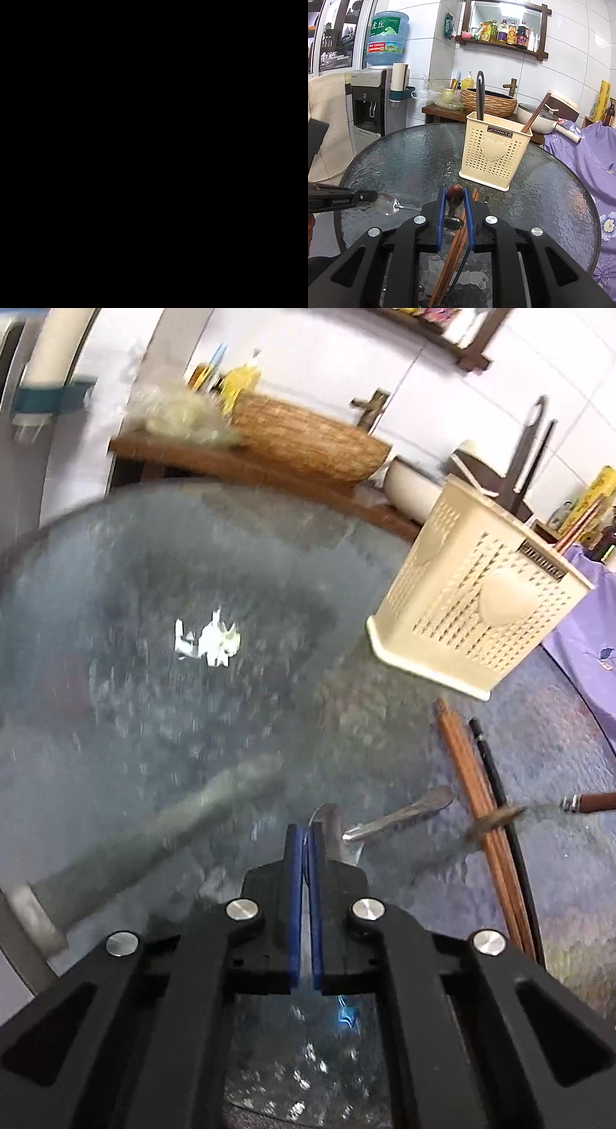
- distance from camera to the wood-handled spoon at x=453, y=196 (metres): 0.116
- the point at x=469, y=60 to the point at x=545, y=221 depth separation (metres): 0.842
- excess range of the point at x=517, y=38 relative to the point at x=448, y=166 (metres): 0.417
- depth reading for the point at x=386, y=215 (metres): 0.244
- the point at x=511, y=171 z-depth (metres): 0.335
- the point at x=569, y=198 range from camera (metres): 0.362
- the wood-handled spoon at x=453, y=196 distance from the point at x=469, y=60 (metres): 1.319
